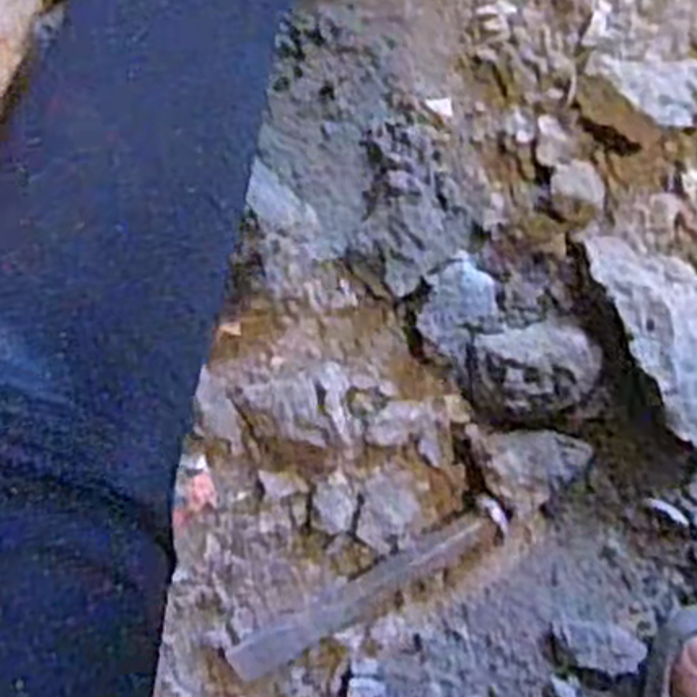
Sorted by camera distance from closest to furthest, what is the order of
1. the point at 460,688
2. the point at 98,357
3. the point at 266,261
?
the point at 98,357
the point at 266,261
the point at 460,688

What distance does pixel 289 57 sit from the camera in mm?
593

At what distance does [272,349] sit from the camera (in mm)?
610

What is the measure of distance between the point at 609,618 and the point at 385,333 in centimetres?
20.6

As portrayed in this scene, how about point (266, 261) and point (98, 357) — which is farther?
point (266, 261)

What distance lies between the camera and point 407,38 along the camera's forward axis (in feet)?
1.955

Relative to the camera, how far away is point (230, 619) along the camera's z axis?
2.024 ft

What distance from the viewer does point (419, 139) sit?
0.599 m

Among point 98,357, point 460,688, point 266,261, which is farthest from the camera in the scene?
point 460,688

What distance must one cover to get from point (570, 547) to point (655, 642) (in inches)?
2.73

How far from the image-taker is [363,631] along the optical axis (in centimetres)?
62.1

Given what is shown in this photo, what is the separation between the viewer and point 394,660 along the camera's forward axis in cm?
62.7

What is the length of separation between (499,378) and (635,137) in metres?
0.146

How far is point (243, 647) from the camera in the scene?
61.4 cm

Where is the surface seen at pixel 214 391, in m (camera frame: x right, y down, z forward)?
(-0.072, 0.023, 0.601)

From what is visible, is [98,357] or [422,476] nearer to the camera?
[98,357]

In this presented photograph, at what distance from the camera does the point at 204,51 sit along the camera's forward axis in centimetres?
34.8

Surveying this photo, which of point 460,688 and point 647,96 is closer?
point 647,96

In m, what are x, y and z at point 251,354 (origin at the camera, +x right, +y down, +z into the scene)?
(-0.053, 0.003, 0.610)

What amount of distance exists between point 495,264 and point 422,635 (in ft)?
0.694

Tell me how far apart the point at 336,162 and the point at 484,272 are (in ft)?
0.328

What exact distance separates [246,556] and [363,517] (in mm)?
67

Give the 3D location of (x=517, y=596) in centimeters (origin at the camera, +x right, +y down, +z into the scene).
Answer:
(9.5, 14.0, 63.0)
